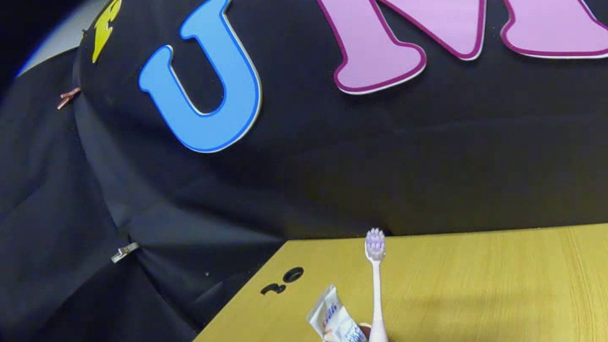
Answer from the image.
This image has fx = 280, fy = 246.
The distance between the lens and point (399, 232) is 484 mm.
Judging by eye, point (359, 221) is 509 mm from the camera.
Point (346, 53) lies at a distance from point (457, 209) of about 319 mm.
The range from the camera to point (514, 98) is 242 mm.
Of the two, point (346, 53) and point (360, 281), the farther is point (360, 281).
